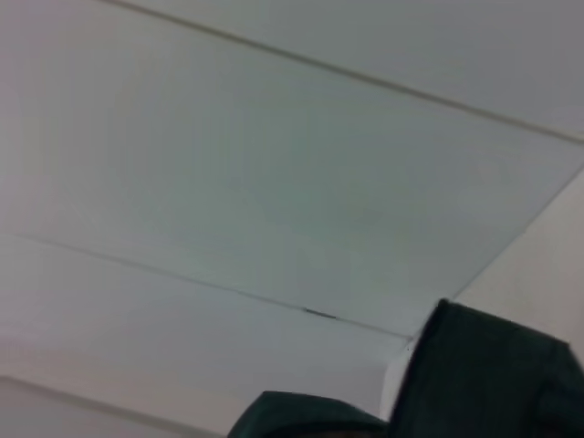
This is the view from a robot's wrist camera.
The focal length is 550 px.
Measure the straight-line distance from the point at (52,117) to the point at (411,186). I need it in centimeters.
~32.6 cm
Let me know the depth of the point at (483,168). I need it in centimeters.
~45.2 cm
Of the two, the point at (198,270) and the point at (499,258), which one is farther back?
the point at (198,270)
